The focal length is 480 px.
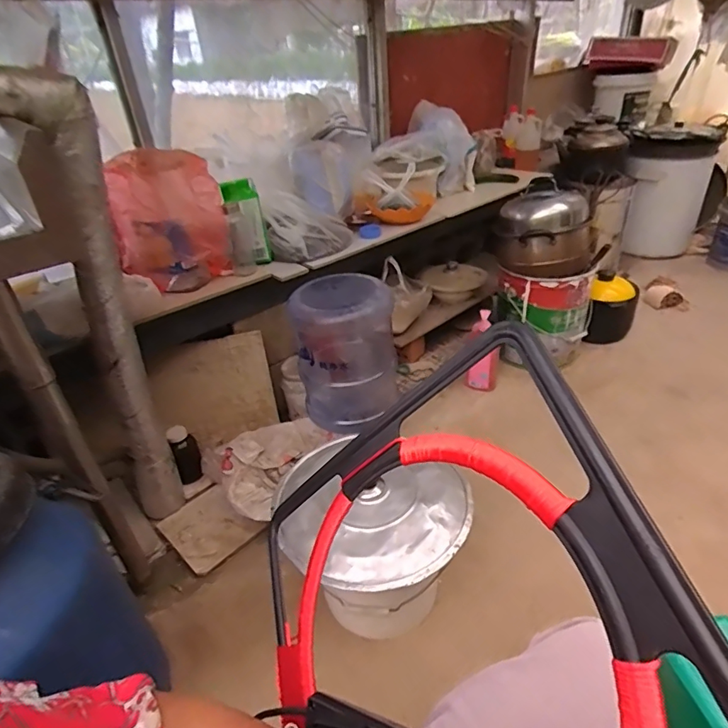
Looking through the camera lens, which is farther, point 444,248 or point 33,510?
point 444,248

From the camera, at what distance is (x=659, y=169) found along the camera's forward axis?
6.851 feet

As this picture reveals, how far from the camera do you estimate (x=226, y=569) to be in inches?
42.68

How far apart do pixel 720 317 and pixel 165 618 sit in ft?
6.679

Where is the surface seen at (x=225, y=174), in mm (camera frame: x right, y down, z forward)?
(-404, -553, 1414)

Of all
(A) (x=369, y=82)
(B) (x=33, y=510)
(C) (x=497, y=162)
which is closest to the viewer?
(B) (x=33, y=510)

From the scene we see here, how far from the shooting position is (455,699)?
441 mm

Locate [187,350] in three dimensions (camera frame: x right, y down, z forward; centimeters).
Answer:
(-46.0, -3.5, 126.5)

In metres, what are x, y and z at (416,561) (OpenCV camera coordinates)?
(0.082, 0.306, 0.751)

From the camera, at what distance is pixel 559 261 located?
1418 millimetres

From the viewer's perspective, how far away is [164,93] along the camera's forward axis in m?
1.356

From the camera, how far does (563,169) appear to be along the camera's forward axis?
195.2 cm

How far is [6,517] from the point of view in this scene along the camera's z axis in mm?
543

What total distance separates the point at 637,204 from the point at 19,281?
7.737 ft

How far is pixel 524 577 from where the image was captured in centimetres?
94.5

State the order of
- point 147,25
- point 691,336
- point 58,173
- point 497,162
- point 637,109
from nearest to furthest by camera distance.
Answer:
point 58,173
point 147,25
point 691,336
point 497,162
point 637,109

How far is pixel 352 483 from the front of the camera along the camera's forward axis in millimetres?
396

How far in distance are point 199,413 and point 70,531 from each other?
71.4cm

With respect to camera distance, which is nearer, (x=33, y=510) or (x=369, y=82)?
(x=33, y=510)

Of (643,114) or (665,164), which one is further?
(643,114)

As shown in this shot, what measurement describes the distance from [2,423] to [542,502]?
3.894ft

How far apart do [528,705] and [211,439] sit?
3.620ft

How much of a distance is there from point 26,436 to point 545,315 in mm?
1484
